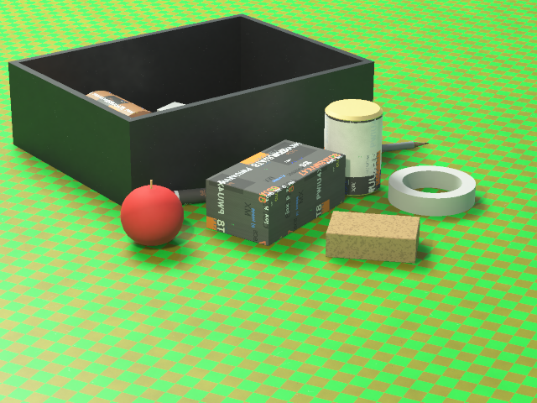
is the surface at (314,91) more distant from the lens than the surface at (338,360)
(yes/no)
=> yes
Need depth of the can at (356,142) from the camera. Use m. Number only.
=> 1.91
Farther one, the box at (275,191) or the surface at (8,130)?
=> surface at (8,130)
